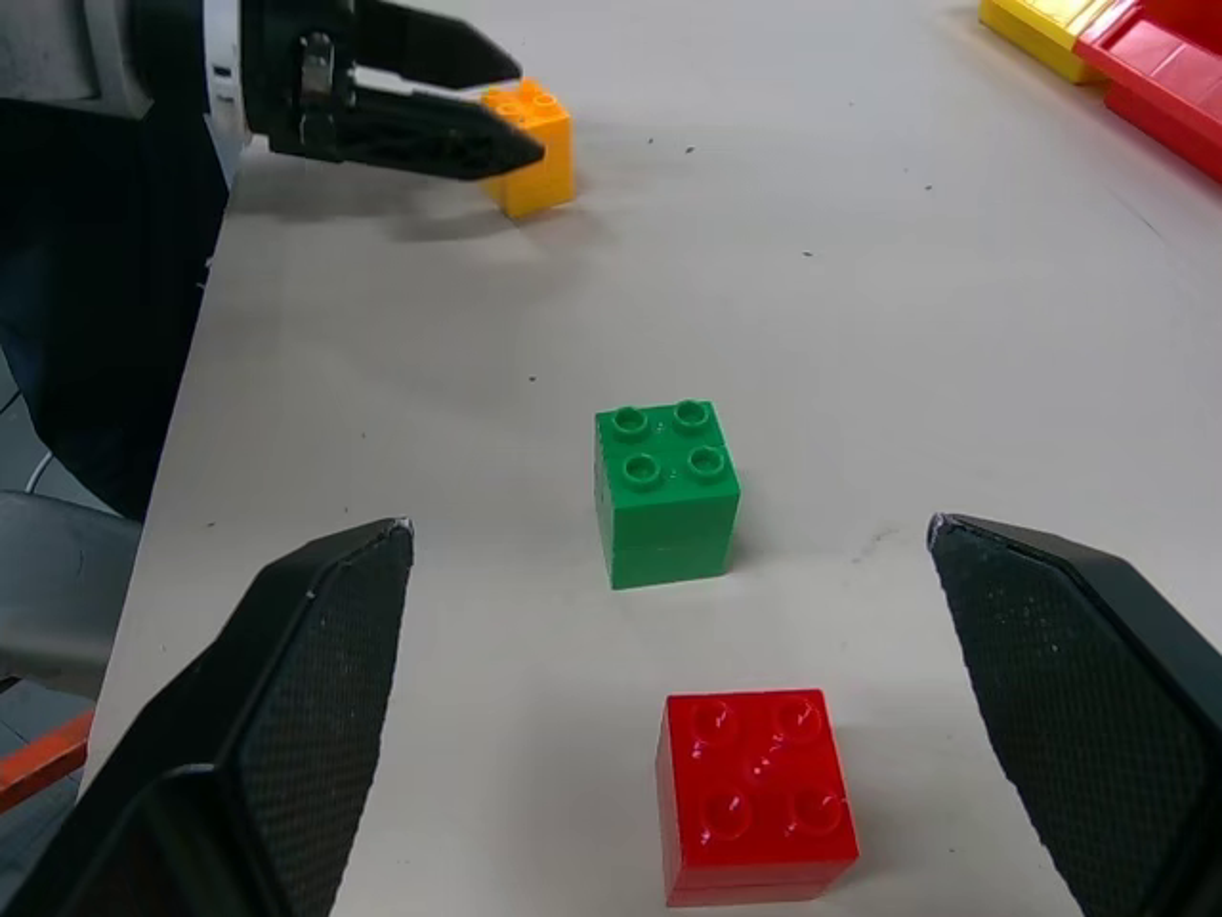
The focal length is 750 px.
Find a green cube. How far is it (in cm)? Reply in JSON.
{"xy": [665, 490], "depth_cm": 17.6}
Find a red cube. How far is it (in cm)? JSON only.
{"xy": [755, 793], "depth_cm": 13.0}
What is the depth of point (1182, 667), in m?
0.064
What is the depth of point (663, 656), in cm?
18.2
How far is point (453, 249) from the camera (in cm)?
28.6
